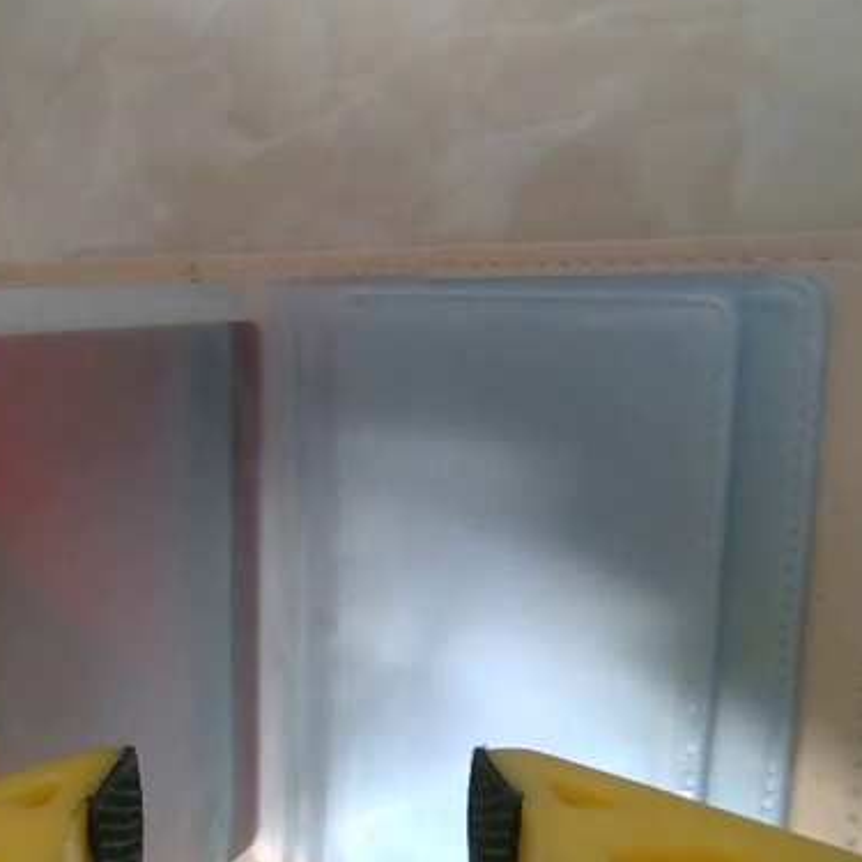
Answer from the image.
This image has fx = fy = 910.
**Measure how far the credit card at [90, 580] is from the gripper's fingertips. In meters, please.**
Estimated at 0.04 meters.

